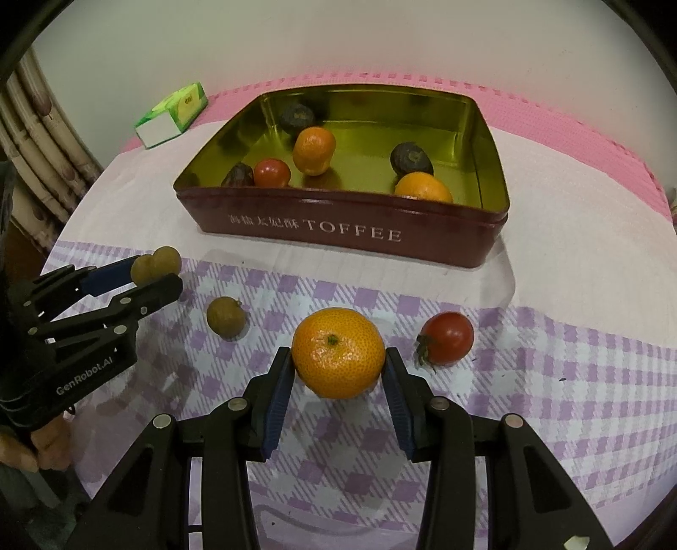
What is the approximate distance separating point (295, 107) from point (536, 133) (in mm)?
311

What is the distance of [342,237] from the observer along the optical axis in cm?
16.4

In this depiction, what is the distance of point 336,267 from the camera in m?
0.168

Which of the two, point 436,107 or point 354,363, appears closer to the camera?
point 354,363

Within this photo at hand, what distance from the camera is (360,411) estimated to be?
127 millimetres

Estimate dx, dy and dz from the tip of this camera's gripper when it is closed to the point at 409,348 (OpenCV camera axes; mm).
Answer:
(39, -3, 9)

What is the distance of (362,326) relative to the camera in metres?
0.109

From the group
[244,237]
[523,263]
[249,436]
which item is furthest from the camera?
[244,237]

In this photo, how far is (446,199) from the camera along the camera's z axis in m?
0.148

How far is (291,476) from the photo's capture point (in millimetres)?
113

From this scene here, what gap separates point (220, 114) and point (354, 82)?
0.229m

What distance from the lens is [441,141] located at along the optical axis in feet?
0.722

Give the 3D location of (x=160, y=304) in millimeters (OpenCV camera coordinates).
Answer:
(-108, 11, 134)

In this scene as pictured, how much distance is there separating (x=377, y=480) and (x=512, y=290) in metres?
0.134

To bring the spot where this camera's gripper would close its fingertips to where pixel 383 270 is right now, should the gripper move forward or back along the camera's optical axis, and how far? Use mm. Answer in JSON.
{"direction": "forward", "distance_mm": 34}

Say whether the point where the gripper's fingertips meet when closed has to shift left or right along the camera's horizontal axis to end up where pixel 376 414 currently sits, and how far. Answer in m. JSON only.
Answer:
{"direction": "right", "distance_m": 0.020}

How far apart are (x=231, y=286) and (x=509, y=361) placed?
7.22 inches

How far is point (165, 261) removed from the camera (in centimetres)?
14.6

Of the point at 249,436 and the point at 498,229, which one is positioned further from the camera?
the point at 498,229

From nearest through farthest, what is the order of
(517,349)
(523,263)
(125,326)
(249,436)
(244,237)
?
1. (249,436)
2. (125,326)
3. (517,349)
4. (523,263)
5. (244,237)

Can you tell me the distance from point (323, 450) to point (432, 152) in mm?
254

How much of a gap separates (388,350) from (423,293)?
0.182ft

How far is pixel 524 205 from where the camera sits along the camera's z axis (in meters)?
0.172

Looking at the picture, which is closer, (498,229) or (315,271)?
(498,229)

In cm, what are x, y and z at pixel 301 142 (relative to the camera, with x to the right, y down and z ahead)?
(-2.8, -11.6, 18.4)

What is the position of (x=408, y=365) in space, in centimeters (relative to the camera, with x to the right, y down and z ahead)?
(3.9, 4.3, 13.4)

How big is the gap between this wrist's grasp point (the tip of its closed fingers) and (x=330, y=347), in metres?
0.030
